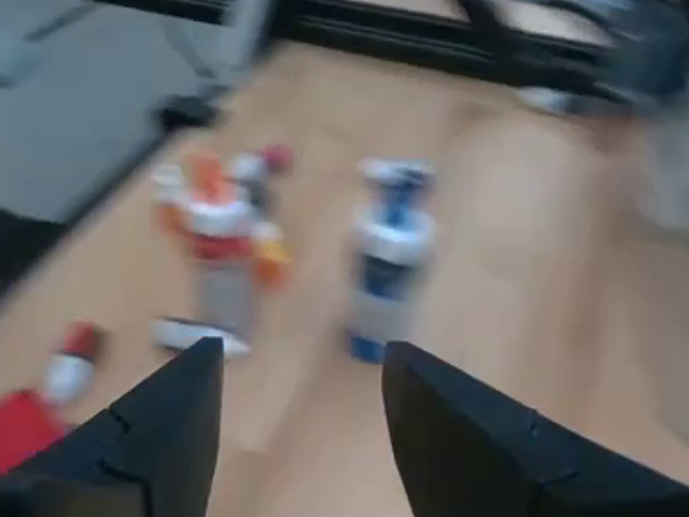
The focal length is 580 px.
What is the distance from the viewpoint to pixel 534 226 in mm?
422

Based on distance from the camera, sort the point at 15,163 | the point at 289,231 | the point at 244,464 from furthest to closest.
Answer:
the point at 15,163 > the point at 289,231 > the point at 244,464

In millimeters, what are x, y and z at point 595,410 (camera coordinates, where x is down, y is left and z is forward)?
(80, -130, 325)

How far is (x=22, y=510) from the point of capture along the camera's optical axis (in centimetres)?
3.2

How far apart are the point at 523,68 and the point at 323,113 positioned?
18.2 centimetres

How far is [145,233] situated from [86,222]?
47 mm

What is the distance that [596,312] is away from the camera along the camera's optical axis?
37.3cm

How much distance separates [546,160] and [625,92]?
10.0cm

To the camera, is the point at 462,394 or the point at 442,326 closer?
the point at 462,394

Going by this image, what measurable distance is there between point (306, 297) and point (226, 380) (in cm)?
7.6

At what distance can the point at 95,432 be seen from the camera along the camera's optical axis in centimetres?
6.5

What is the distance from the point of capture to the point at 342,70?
56.5cm

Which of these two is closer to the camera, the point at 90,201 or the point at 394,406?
the point at 394,406

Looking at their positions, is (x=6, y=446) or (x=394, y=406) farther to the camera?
(x=6, y=446)

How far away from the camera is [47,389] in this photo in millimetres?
306

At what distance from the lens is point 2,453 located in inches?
7.76

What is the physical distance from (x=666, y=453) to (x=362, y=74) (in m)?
0.395

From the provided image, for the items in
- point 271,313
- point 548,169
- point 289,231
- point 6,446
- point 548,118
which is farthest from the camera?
point 548,118

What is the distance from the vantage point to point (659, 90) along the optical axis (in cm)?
49.4

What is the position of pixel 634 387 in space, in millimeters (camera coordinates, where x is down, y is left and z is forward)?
(70, -154, 337)

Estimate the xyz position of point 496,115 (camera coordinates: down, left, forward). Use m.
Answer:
(-0.122, -0.127, 0.517)

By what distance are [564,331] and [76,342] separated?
28.2cm

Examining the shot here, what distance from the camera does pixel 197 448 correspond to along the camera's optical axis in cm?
7.8
